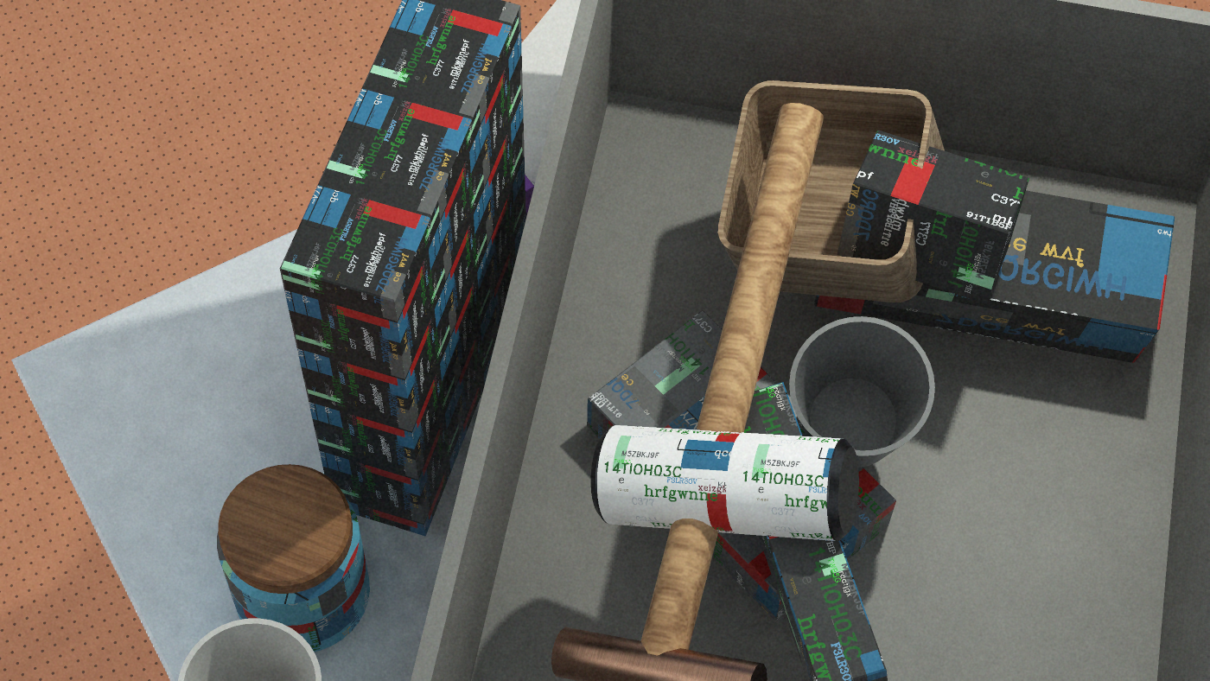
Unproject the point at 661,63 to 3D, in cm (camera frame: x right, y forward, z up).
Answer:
(3.6, 142.6, 17.5)

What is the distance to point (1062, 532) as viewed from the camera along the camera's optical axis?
1.320 m

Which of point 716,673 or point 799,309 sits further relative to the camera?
point 799,309

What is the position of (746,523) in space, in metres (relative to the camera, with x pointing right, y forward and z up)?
(0.073, 1.166, -0.095)

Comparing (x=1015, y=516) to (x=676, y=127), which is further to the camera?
(x=676, y=127)

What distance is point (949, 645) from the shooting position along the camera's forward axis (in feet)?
4.217

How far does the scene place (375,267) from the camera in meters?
1.078

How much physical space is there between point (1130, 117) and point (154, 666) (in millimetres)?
975

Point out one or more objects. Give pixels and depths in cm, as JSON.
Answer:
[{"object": "hammer", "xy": [716, 415], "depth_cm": 119.4}, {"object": "box", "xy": [412, 255], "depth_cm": 108.1}]

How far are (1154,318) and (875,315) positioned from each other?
0.563ft

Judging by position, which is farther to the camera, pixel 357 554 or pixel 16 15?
pixel 16 15

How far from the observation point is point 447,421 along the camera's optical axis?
4.195 feet

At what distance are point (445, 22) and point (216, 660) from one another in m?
0.361

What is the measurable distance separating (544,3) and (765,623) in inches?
43.10

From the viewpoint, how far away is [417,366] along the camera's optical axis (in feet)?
3.809

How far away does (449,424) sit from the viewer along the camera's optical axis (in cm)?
128.9

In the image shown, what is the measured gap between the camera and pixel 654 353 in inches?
52.32

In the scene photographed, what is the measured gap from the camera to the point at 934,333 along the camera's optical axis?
4.534 feet
